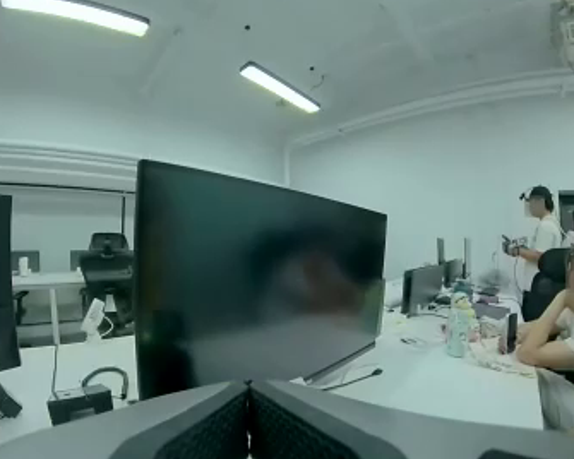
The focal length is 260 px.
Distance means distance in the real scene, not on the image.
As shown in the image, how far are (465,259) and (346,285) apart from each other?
87.23 inches

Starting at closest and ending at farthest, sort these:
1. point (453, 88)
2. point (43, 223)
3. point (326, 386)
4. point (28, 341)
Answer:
point (326, 386) → point (28, 341) → point (43, 223) → point (453, 88)

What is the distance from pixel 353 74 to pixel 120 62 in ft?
9.457

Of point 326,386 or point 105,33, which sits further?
point 105,33

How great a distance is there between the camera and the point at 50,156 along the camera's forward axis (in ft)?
6.377

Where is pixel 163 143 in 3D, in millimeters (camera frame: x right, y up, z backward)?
(-1547, 1149, -3045)

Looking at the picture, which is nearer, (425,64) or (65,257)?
(65,257)

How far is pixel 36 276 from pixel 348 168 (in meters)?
4.086

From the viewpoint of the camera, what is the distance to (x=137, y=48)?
2300 millimetres

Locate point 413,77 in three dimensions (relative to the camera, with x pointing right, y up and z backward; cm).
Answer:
(168.7, 198.9, -310.7)

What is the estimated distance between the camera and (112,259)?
6.386ft

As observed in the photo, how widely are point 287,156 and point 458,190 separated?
2720 millimetres

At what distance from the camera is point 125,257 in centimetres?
203.0

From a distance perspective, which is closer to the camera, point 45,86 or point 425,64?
point 45,86

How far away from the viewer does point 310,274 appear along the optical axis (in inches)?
17.71

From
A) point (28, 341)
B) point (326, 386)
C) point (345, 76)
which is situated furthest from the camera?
point (345, 76)

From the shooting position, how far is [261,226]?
365 mm

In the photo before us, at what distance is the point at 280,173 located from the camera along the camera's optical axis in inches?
176.47

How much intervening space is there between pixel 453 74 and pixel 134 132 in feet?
12.947

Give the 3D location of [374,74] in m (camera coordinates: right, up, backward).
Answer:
(1.192, 2.059, -3.221)

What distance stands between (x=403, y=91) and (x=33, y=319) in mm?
5285

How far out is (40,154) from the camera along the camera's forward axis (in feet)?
6.104

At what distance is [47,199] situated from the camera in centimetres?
228.9
